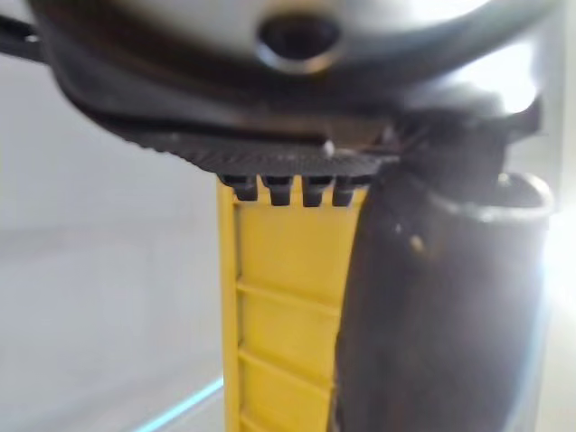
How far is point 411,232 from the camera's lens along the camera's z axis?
0.162 ft

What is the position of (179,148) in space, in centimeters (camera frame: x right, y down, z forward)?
(-2.6, -1.6, 6.7)

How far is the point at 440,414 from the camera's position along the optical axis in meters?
0.052

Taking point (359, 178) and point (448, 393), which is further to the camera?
point (359, 178)

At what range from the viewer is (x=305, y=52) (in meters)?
0.049

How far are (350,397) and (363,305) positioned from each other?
0.029 metres

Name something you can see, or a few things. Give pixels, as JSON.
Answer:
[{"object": "yellow shelf", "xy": [280, 298]}]

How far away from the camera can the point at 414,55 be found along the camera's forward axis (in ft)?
0.152

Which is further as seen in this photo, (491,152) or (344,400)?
(344,400)

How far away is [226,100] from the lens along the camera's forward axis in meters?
0.053

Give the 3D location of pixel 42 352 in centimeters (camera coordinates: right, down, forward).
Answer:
(-51.9, 28.9, 56.7)

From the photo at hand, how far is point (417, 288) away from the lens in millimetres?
49

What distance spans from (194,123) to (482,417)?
81mm

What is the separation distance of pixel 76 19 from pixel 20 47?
191 mm

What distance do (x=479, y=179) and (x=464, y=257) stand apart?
0.045 feet

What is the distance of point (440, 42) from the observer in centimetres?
4.5

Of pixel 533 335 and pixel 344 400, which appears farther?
pixel 344 400

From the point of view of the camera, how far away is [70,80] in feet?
0.168
